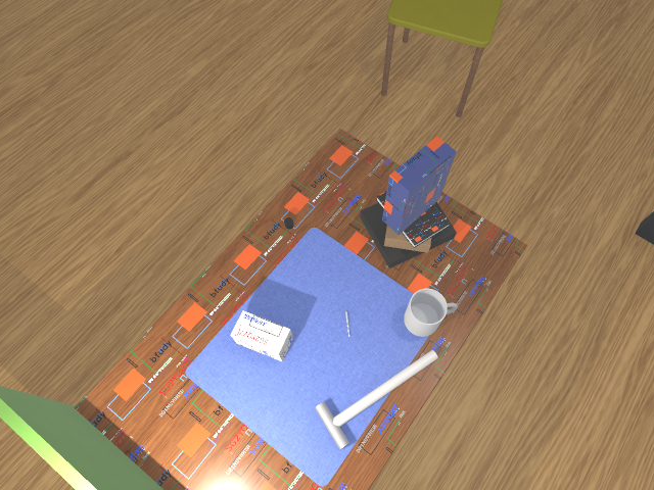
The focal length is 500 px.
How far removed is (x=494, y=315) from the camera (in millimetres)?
1946

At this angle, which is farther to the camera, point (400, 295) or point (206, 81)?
point (206, 81)

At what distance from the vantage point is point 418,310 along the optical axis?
4.214 feet

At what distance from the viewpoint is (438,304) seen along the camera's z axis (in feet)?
4.057

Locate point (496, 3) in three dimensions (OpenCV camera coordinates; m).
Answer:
(0.711, -1.016, 2.045)

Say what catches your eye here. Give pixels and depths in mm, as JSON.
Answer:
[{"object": "box", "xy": [262, 336], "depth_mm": 1185}, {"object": "hammer", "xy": [368, 399], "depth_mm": 1174}, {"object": "mug", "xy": [426, 311], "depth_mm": 1283}]

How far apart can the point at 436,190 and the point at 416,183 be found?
166 millimetres

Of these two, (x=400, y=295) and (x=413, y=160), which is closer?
(x=413, y=160)

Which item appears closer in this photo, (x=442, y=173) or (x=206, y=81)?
(x=442, y=173)

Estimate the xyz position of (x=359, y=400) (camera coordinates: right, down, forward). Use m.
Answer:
(0.077, 0.370, 1.179)

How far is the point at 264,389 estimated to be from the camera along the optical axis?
1216 mm

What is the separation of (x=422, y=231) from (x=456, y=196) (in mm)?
983

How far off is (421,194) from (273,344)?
0.494 meters

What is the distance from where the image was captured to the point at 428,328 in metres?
1.187

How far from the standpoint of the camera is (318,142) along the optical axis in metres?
2.319

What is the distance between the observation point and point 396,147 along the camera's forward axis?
7.546 ft

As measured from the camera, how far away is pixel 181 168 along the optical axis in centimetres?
227.0

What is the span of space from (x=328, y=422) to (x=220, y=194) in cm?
131.6
